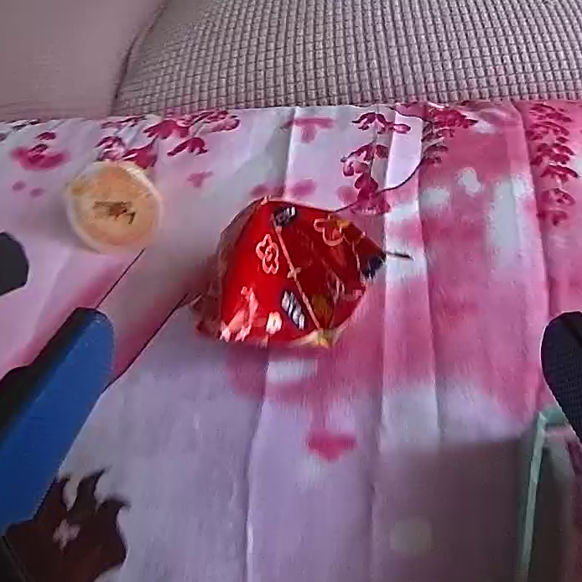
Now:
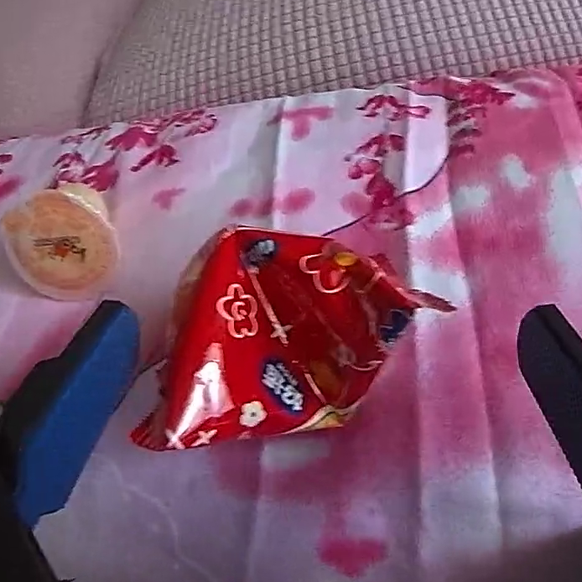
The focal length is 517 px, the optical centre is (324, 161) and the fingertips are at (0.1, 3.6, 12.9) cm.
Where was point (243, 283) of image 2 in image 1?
[272, 235]
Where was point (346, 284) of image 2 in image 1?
[342, 239]
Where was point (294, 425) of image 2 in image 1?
[299, 337]
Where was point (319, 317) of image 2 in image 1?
[322, 262]
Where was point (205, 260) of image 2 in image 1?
[246, 218]
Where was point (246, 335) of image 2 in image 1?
[271, 271]
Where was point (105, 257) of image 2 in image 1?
[149, 221]
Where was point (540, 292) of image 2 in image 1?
[478, 268]
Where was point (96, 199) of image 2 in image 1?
[142, 174]
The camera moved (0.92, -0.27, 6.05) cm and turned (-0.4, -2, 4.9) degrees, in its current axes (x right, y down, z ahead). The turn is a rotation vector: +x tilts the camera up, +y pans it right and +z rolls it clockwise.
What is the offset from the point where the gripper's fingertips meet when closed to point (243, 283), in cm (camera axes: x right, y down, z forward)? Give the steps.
Match in image 1: (272, 235)
Lens distortion: small
Corrected for the turn = (272, 235) rotated by (0.4, 2, -4.9) degrees = (297, 235)
Parallax in x = 297 - 243 = 54 px
Pixels from centre = 297 - 324 = -27 px
Depth = (focal length * move right - pixels from centre * move ahead) / parallax = (517 * 0.92 - (-27) * 6.05) / 54 = (475.64 - (-163.35)) / 54 = 638.99 / 54 = 11.8 cm
Right of the camera = (x - centre x) * depth / focal length = (243 - 324) * 11.8 / 517 = -1.8 cm
Down from the camera = (y - centre y) * depth / focal length = (283 - 161) * 11.8 / 517 = 2.8 cm
From the fingertips = (right, down, depth) - fingertips = (-1.8, 2.8, 11.8) - (0.1, 3.6, 12.9) = (-1.9, -0.8, -1.1) cm
Is that point where the fingertips would close? maybe
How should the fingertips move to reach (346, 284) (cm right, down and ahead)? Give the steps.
Match in image 1: (342, 239)
Lens distortion: small
Corrected for the turn = (342, 239) rotated by (0.4, 2, -4.9) degrees = (367, 233)
Parallax in y = 233 - 284 = -51 px
Pixels from centre = 233 - 161 = 72 px
Depth = (focal length * move down - pixels from centre * move ahead) / parallax = (517 * (-0.27) - 72 * 6.05) / (-51) = (-139.59 - 435.6) / (-51) = -575.19 / (-51) = 11.3 cm
Right of the camera = (x - centre x) * depth / focal length = (346 - 324) * 11.3 / 517 = 0.5 cm
Down from the camera = (y - centre y) * depth / focal length = (284 - 161) * 11.3 / 517 = 2.7 cm
From the fingertips = (right, down, depth) - fingertips = (0.5, 2.7, 11.3) - (0.1, 3.6, 12.9) = (0.4, -0.9, -1.6) cm
Is that point where the fingertips would close? maybe
